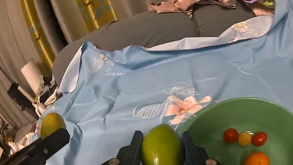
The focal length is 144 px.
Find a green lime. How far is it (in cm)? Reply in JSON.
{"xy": [162, 151], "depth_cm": 9.5}
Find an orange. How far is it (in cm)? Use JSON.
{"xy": [256, 162], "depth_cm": 16.3}
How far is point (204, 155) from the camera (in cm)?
8.8
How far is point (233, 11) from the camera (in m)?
0.461
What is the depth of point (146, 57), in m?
0.547
